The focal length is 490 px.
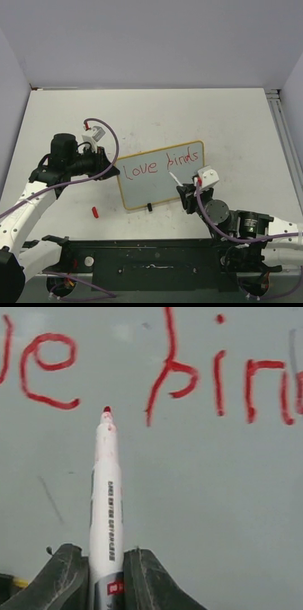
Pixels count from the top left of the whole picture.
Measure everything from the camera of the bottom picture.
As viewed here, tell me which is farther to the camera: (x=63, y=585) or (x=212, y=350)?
(x=212, y=350)

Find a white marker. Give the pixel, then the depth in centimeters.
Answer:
(106, 479), 16.1 centimeters

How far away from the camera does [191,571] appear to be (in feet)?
0.918

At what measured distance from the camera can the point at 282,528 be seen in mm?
253

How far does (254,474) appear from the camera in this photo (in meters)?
0.241

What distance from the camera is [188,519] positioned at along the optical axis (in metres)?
0.262

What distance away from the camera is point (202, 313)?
21.2cm

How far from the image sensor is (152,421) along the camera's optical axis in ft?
0.787

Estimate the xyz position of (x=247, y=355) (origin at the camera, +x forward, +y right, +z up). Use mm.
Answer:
(216, 40, 43)

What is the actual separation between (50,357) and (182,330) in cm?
6.5

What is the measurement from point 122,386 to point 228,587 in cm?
13.1

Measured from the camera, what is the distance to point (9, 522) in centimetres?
29.1

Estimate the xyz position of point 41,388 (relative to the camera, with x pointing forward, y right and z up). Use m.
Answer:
(0.244, -0.055, 0.035)

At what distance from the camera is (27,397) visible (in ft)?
0.813

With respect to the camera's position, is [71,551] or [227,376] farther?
[227,376]

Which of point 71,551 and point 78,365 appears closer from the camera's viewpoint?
point 71,551

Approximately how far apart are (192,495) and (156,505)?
0.021 meters

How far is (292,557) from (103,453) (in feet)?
0.455
